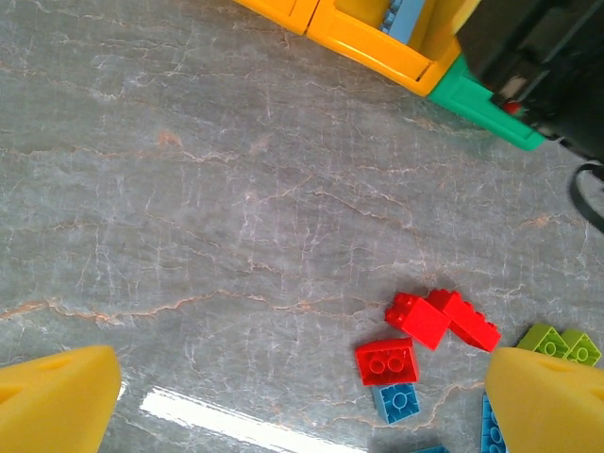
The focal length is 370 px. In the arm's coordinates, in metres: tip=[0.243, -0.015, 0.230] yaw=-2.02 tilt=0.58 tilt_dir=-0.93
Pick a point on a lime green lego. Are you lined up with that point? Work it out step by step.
Lime green lego: pixel (542, 339)
Spot straight below the gripper: (227, 285)
Gap right in the picture: about 0.296 m
Gap up in the picture: about -0.062 m
Picture right, in the arm's axes = (cos(yaw), sin(yaw)) = (cos(-2.02), sin(-2.02)) = (-0.434, -0.901)
Picture up, in the arm's axes = (-sin(yaw), cos(yaw)) = (0.901, -0.434)
Move = gap right * picture right + gap up * picture up = 0.296 * (-0.434, -0.901) + (-0.062) * (0.901, -0.434) = (-0.184, -0.240) m
New position = tip + move = (0.243, -0.015) + (-0.184, -0.240) = (0.059, -0.255) m
Length of the move = sqrt((-0.184)^2 + (-0.240)^2) = 0.302 m
Lined up (within 0.02 m)? 0.302 >= 0.02, so no
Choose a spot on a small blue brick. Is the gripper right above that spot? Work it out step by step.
Small blue brick: pixel (401, 16)
Spot straight below the gripper: (227, 285)
Gap right in the picture: about 0.147 m
Gap up in the picture: about 0.230 m
Picture right, in the arm's axes = (cos(yaw), sin(yaw)) = (cos(-2.02), sin(-2.02)) = (-0.434, -0.901)
Picture up, in the arm's axes = (-sin(yaw), cos(yaw)) = (0.901, -0.434)
Move = gap right * picture right + gap up * picture up = 0.147 * (-0.434, -0.901) + 0.230 * (0.901, -0.434) = (0.143, -0.232) m
New position = tip + move = (0.243, -0.015) + (0.143, -0.232) = (0.386, -0.247) m
Length of the move = sqrt(0.143^2 + (-0.232)^2) = 0.273 m
Lined up (within 0.02 m)? 0.273 >= 0.02, so no
